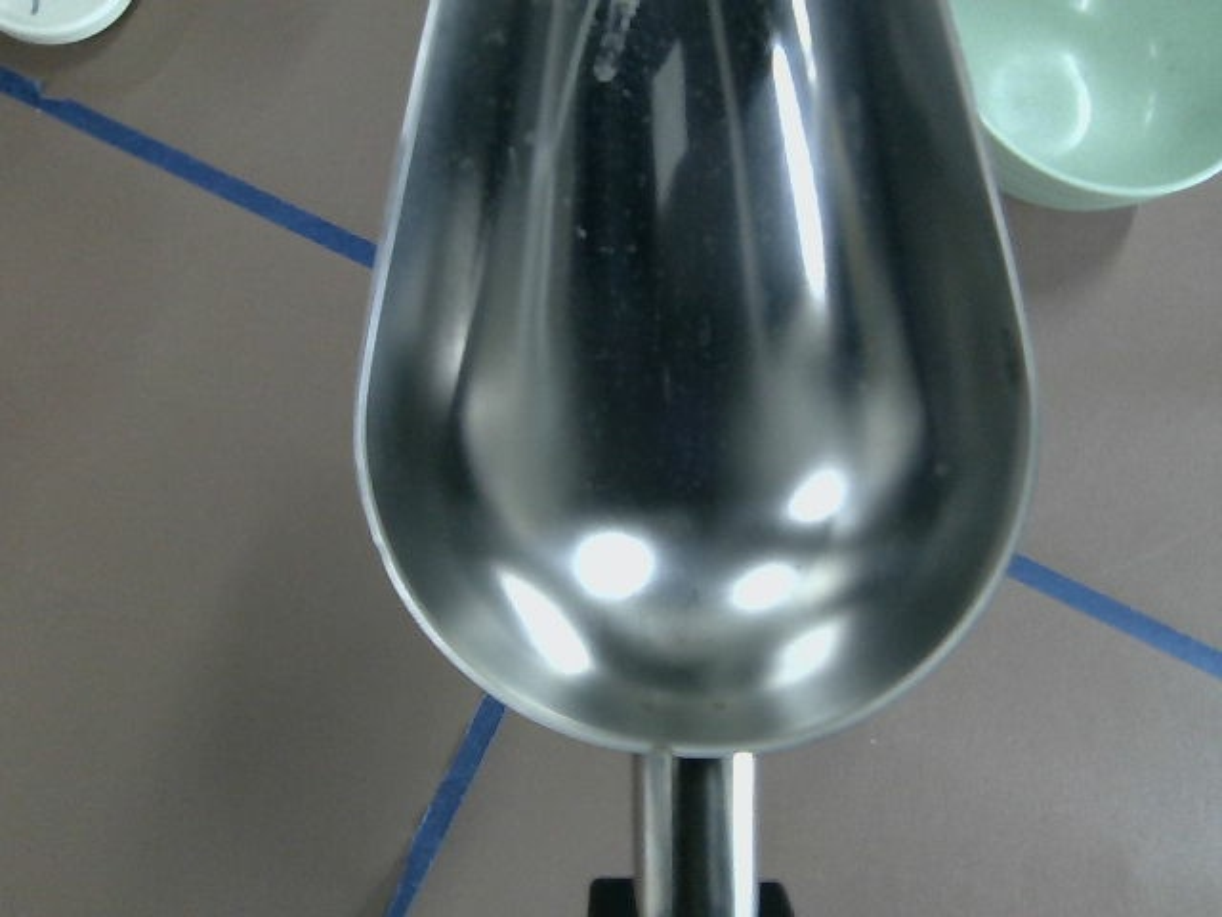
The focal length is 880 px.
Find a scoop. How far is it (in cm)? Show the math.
Pixel: (694, 405)
Edge pixels: (358, 458), (1030, 458)
Size in pixels = 1030 - 358 = 672 px
Real size: about 12.5 cm
Distance = focal length * real size / size in pixels = 880 * 12.5 / 672 = 16.4 cm
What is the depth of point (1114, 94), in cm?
36.6
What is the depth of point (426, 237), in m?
0.176
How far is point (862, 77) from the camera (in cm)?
17.8
